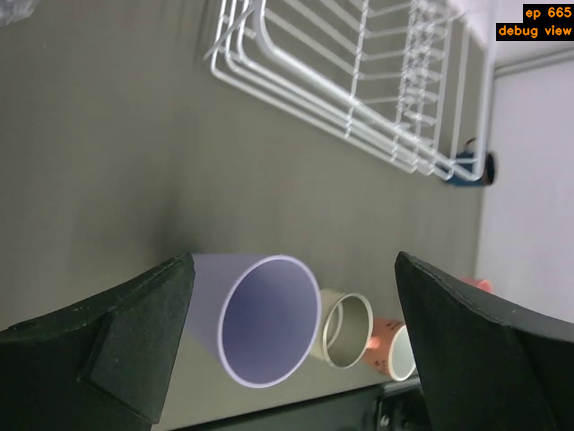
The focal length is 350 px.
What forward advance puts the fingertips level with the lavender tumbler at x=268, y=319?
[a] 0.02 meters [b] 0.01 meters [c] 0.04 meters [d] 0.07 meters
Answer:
c
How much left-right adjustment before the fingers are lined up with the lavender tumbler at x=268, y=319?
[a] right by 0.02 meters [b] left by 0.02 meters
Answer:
b
